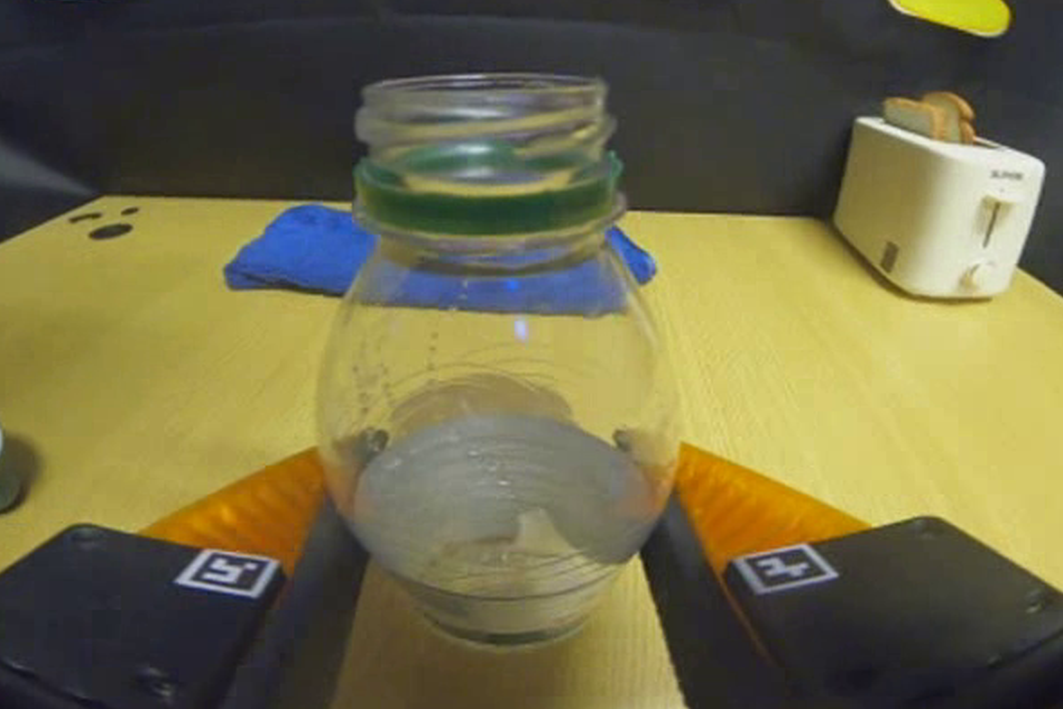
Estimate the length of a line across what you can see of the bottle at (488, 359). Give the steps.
True span ≈ 5.7 cm
Opposite edges: (323, 368), (663, 351)
Apparent span = sqrt((663 - 323)^2 + (368 - 351)^2) = 340 px
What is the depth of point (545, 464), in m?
0.09
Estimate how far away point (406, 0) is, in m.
0.56
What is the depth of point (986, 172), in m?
0.38
